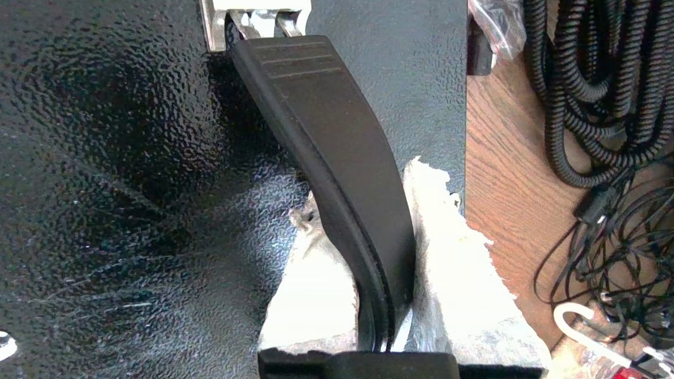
[request] Could you tell me how far apart the surface at <68, 353> and the surface at <623, 347> really are?
[reply] roughly 80.7 cm
[request] Is the surface at <500, 248> nearer the camera than the surface at <68, 353>, or is it the reverse?
[reply] the surface at <68, 353>
[request] 26 cm — is the surface at <77, 102> closer than that to the camera?
[reply] yes
[request] Need the camera-distance difference: the surface at <623, 347> minus the surface at <39, 173>.
[reply] roughly 44.1 cm
[request] Work out how far the surface at <191, 369> is from the camera's viewpoint.
[reply] roughly 27.3 cm
